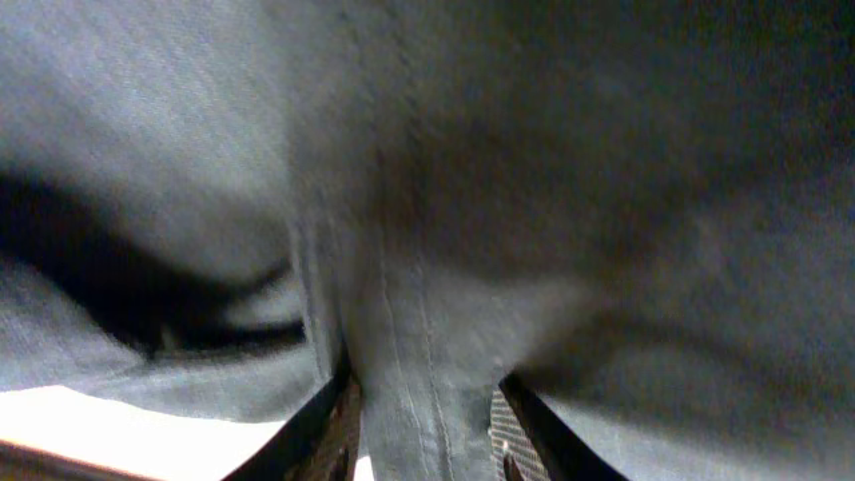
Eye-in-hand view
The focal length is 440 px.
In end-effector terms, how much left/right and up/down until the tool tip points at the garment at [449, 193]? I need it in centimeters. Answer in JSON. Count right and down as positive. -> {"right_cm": 0.5, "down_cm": -4.5}
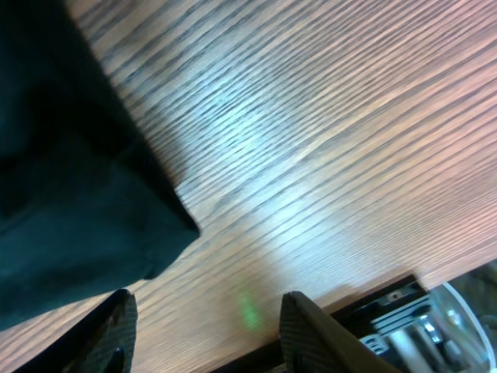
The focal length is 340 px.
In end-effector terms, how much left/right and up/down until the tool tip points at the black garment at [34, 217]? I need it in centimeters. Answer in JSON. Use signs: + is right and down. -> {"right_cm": -7.0, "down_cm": -0.3}
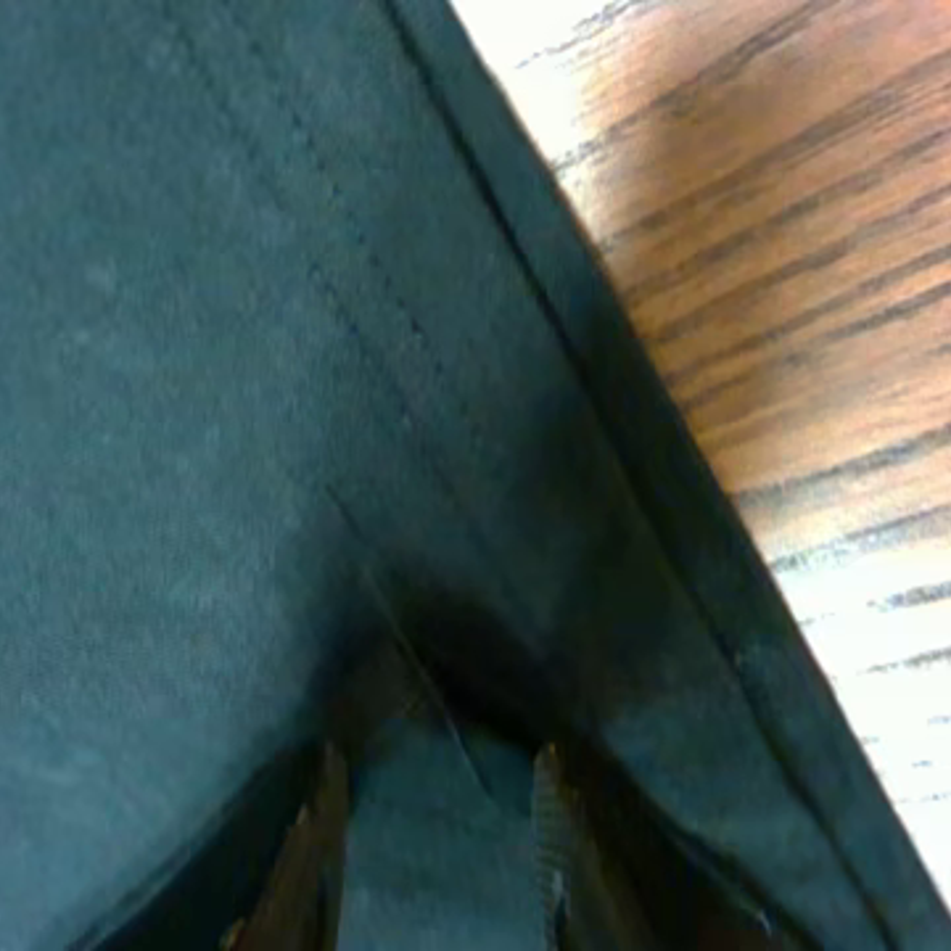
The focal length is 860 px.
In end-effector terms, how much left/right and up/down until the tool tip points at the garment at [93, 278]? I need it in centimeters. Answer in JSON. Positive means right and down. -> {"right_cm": -3.8, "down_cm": -5.1}
